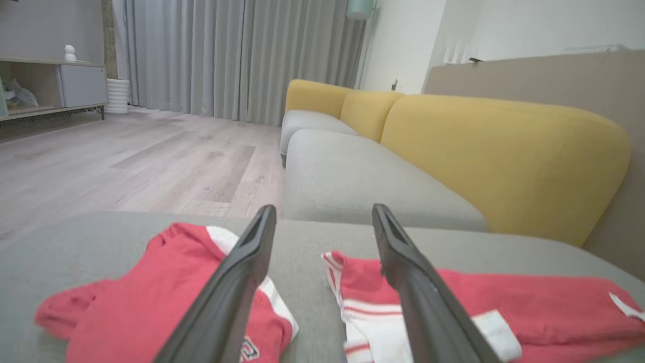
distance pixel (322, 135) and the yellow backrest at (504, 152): 31.2 inches.
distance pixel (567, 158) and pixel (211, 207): 49.3 inches.
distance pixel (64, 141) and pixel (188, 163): 34.3 inches.
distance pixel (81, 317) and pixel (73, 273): 4.6 inches.
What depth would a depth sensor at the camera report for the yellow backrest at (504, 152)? 28.6 inches.
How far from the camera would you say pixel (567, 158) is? 23.3 inches.
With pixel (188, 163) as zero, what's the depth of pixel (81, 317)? -56.1 inches.
